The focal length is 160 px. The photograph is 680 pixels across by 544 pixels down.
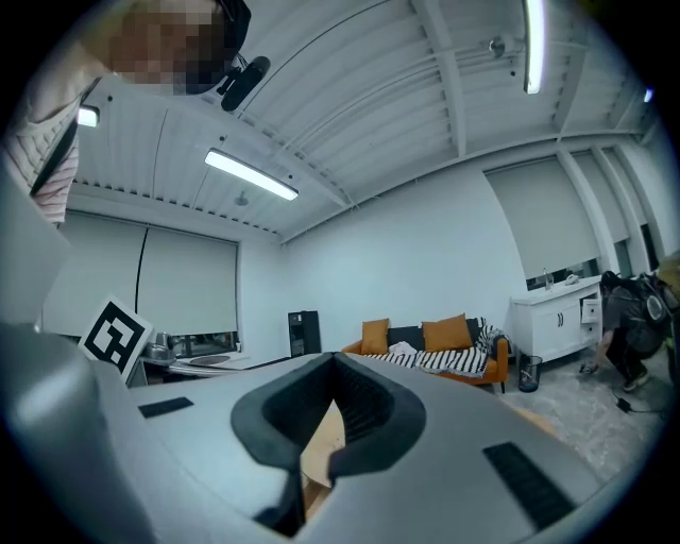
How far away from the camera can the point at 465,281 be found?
162.1cm

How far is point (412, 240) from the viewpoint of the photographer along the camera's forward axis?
6.757 feet

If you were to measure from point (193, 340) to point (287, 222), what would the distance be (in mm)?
2742

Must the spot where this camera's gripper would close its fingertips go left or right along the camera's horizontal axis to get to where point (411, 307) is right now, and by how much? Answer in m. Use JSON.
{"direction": "right", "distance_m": 0.986}

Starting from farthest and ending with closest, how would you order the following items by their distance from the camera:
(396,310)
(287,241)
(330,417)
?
(287,241), (396,310), (330,417)

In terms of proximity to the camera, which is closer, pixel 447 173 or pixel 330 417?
pixel 330 417

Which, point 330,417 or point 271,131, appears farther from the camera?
point 271,131

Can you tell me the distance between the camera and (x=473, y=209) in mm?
1614

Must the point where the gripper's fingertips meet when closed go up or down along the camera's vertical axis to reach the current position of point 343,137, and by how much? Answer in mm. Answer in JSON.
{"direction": "up", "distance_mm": 1624}

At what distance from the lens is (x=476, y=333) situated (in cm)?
139.3

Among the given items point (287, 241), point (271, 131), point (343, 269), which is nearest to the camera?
point (271, 131)

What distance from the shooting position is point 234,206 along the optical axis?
91.77 inches

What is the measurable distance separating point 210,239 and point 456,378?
3971 mm

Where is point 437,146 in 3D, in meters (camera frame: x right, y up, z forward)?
(1.340, 1.713, 1.600)

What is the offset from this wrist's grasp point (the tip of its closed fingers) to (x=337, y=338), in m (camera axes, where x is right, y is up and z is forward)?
(0.011, -1.018, 2.442)

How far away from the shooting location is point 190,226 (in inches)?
83.07

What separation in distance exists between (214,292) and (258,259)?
1073 millimetres

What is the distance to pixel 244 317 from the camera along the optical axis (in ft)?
8.664

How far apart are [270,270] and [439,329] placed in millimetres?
3139

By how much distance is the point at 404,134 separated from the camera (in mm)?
1481

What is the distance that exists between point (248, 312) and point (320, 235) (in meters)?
2.006

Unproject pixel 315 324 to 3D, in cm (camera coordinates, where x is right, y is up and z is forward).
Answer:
(-38.4, -88.4, 270.4)

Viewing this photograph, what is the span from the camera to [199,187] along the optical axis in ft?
5.592

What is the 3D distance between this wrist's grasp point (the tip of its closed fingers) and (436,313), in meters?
2.130

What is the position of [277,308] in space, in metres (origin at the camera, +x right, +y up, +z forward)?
(-1.240, -0.729, 3.205)

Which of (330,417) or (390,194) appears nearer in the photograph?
(330,417)

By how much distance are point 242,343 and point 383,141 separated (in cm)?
374.9
